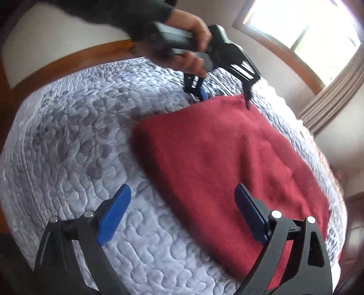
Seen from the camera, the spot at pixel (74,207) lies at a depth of 143 mm.
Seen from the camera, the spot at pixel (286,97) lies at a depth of 1292 mm.
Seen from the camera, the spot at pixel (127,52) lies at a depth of 1553 mm.
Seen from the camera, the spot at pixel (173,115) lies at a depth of 234 mm.
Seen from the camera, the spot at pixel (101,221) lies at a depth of 66 mm.
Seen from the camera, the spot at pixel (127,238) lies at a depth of 154 mm.
